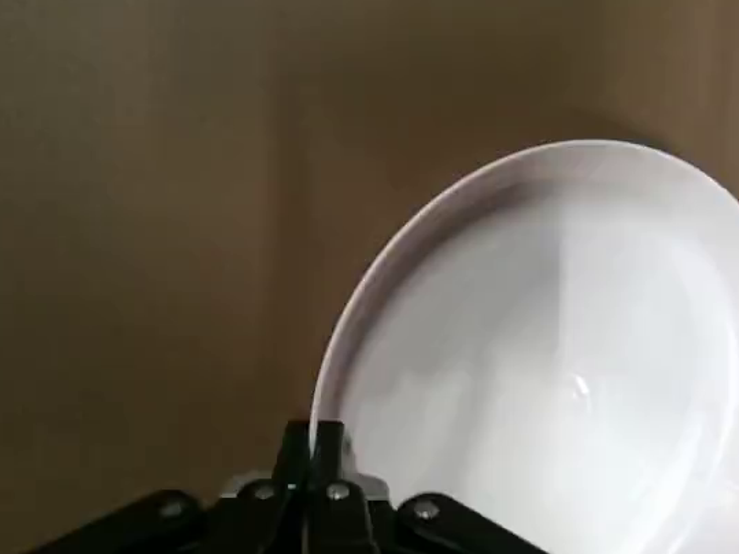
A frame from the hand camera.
> Which is the closer of the two, pixel 294,141 or the pink plate at 562,365?
pixel 294,141
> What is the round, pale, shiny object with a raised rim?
A plate or shallow bowl
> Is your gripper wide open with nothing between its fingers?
No, it's closed on a rim
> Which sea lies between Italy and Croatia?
The Adriatic Sea
> Let me know the depth of pixel 409,15. Report lengths in m.
About 0.161 m.
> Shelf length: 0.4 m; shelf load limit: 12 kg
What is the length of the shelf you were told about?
The shelf is 0.4 m long.
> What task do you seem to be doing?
Picking up or placing a dish
